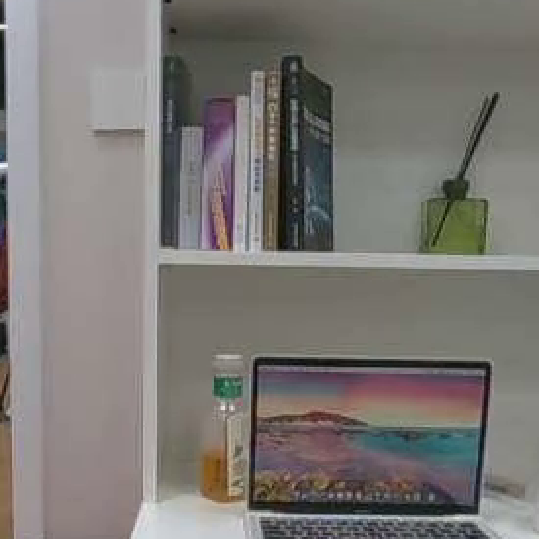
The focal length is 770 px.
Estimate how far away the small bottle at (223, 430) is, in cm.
102.5
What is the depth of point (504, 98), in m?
1.142
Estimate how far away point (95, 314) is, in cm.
122.9
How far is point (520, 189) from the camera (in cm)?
116.3
